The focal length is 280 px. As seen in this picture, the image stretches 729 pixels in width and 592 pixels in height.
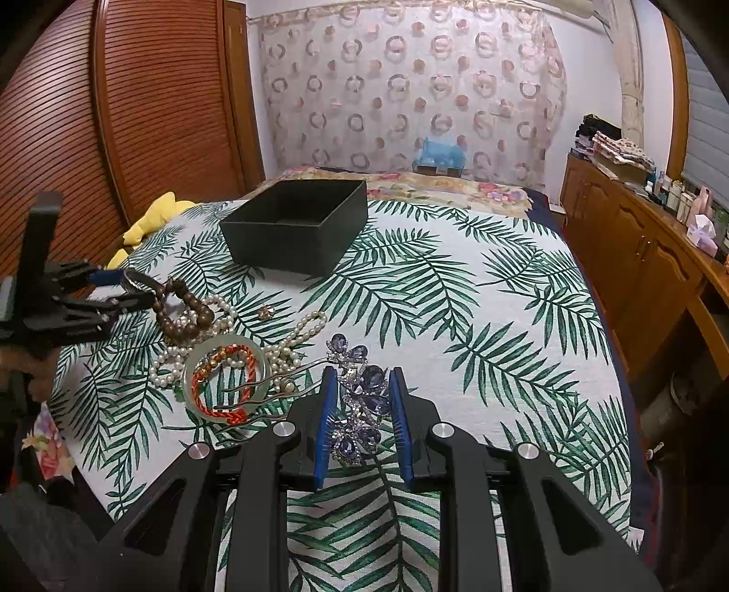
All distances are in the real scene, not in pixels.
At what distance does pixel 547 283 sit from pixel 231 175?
4.805ft

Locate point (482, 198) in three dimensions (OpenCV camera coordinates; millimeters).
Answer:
(553, -505, 1147)

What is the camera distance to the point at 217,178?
113.5 cm

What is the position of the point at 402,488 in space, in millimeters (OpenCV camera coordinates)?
(22, 101, 131)

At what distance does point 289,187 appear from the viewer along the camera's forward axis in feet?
1.138

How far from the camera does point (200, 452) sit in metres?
0.063

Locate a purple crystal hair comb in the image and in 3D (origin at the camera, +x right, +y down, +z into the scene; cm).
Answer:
[360,401], at (-0.1, 4.1, 11.8)

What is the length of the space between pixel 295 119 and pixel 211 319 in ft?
7.525

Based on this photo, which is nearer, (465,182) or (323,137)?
(465,182)

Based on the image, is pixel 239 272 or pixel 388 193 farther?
pixel 388 193

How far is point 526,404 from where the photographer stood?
15.9 centimetres

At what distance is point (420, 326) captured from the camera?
21.8cm

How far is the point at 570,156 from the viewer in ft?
4.643

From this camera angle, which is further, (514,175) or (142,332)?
(514,175)

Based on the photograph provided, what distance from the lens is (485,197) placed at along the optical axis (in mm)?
1153

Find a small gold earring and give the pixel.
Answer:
[265, 312]

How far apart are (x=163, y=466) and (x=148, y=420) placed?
0.046 metres

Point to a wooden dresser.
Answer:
(638,255)

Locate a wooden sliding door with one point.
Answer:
[137, 114]

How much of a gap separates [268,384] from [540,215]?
1.297 meters

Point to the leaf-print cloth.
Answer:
[456, 319]

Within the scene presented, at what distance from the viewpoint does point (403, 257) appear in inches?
11.37
